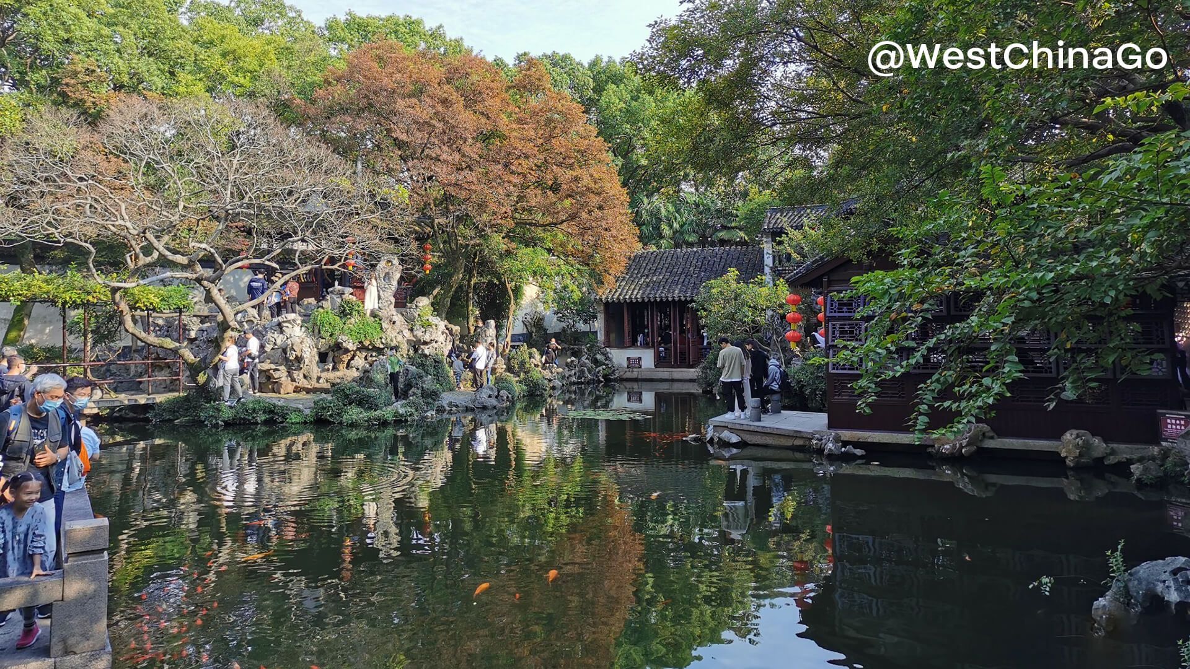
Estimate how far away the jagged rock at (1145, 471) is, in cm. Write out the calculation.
Edge pixels: (1130, 472), (1164, 472)
Real size: about 36.7 cm
Apparent size = 1164 - 1130 = 34 px
Focal length: about 750 px
Depth = focal length * real size / apparent size = 750 * 36.7 / 34 = 809.6 cm
